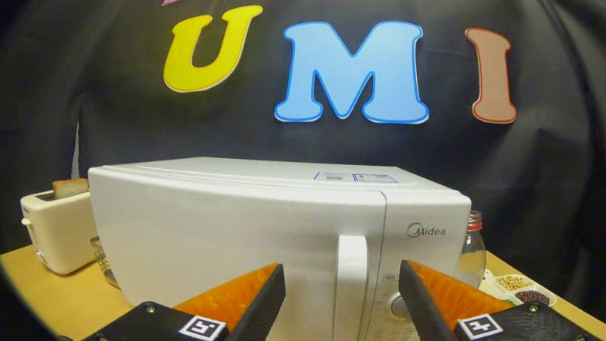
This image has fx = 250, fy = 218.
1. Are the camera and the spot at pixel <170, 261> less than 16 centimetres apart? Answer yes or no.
No
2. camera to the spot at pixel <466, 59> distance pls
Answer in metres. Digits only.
0.461
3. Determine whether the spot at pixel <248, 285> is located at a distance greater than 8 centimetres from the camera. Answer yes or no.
Yes
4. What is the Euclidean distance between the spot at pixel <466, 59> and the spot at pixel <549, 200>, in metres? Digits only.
0.486
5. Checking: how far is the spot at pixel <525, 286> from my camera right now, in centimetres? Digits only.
27.5
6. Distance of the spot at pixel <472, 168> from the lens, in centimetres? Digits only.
48.6
